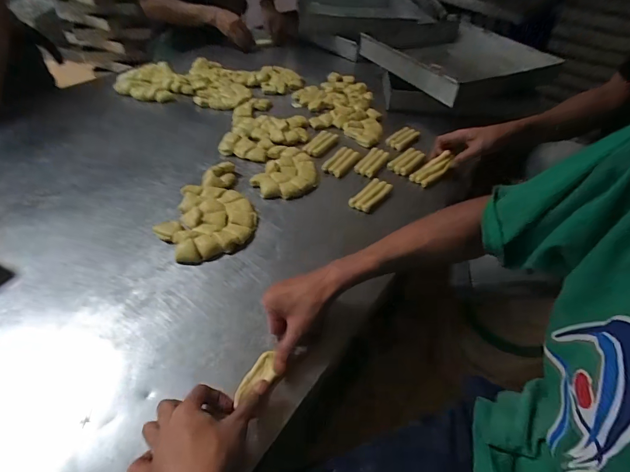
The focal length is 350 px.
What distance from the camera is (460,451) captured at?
380 millimetres

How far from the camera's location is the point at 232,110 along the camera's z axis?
877 mm

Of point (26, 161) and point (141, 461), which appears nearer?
point (141, 461)

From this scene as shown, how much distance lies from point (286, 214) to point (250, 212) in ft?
0.208

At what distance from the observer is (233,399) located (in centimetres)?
39.6

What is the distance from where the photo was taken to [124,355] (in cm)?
42.7

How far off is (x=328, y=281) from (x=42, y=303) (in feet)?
1.266

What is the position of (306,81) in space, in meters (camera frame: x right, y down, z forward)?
(-0.025, -0.470, 1.061)

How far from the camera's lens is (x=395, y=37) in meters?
1.179

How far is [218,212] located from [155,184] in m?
0.162

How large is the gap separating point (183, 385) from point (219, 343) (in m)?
0.063

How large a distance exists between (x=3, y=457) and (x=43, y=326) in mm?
148

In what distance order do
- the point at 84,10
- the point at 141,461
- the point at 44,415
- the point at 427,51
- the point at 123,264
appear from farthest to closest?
the point at 84,10 > the point at 427,51 > the point at 123,264 > the point at 44,415 > the point at 141,461

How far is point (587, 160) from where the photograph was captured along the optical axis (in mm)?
289

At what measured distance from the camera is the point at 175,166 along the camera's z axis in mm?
712

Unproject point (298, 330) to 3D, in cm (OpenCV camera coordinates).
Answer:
(-2.0, 11.3, 41.7)

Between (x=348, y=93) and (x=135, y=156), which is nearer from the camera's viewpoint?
(x=135, y=156)

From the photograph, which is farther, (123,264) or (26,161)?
(26,161)

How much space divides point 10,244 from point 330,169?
1.818 ft

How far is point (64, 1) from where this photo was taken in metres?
1.807

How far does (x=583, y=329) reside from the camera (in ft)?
0.992

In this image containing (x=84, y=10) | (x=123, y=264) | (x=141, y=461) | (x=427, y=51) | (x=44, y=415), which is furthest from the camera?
(x=84, y=10)

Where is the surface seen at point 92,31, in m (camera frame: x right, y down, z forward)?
(-1.199, -1.105, 1.881)
